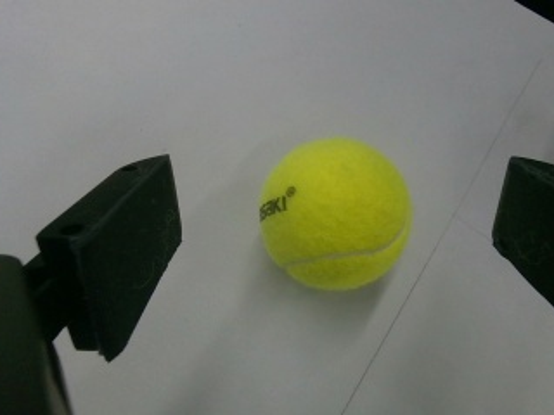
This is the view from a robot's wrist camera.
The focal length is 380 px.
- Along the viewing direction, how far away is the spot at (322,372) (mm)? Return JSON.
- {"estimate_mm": 166}
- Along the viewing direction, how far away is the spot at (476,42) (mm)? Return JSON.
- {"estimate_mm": 291}
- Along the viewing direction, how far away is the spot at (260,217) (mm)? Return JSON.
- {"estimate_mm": 159}
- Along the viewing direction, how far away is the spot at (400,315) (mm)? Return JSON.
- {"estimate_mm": 181}
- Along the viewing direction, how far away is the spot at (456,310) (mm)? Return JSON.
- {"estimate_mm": 186}
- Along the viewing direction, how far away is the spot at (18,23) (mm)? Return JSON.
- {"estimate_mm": 239}
